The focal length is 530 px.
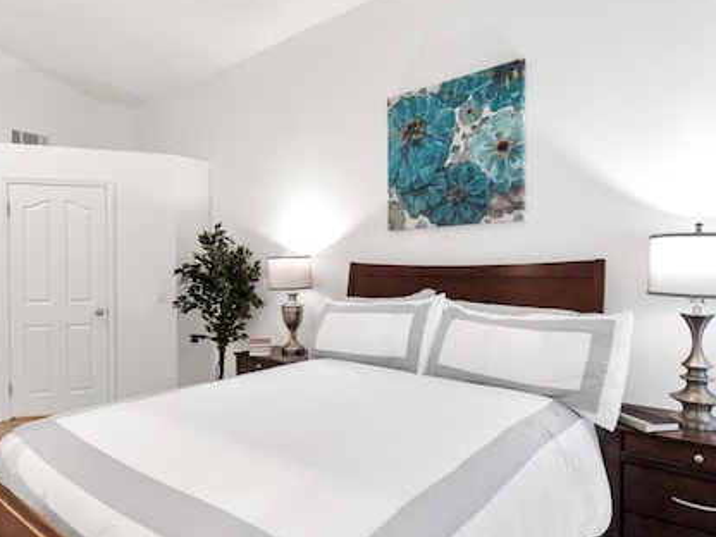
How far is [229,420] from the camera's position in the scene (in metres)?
1.75

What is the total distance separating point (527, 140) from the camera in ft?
9.37

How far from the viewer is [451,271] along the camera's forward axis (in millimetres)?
3063

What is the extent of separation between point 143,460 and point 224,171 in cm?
368

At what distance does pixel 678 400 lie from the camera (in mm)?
2126

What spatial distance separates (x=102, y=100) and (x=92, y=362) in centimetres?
293

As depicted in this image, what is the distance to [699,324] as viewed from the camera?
2114 mm

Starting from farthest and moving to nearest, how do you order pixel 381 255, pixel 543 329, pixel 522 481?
pixel 381 255
pixel 543 329
pixel 522 481

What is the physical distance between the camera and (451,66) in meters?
3.15

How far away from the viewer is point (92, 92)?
214 inches

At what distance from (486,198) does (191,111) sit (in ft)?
10.9

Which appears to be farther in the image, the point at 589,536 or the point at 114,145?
the point at 114,145

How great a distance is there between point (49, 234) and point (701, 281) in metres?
4.53

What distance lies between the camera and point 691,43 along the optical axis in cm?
237

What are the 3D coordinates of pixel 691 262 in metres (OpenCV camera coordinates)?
(1.23, -0.02, 2.02)

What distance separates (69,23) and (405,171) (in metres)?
3.18

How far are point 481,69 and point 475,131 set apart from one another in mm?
348

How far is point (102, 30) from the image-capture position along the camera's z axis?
4.32m

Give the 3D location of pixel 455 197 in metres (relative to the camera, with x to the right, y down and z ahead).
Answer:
(0.56, -0.42, 3.13)

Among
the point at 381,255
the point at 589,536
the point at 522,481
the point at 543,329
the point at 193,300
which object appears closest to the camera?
the point at 522,481

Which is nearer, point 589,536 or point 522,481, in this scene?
point 522,481

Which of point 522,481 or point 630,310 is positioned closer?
point 522,481

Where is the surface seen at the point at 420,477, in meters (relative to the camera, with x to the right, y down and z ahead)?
(0.15, 0.52, 1.35)
